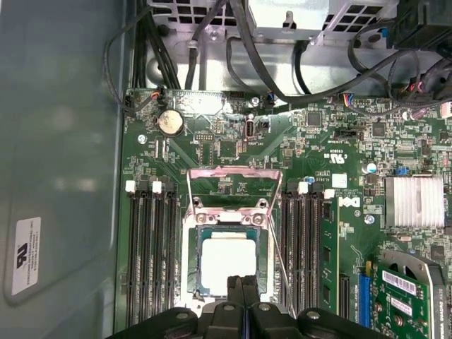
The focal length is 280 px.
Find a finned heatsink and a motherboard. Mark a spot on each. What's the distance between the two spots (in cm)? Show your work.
Finned heatsink: at (414, 205), depth ≈ 23.4 cm
Motherboard: at (319, 198), depth ≈ 23.1 cm
Gap across the image ≈ 8.2 cm
Depth gap = 23.4 − 23.1 = 0.3 cm
Total distance = √(gap across the image² + depth gap²) = √(8.2² + 0.3²) = 8.2 cm
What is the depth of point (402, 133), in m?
0.247
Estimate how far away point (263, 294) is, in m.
0.231
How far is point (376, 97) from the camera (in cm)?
26.1
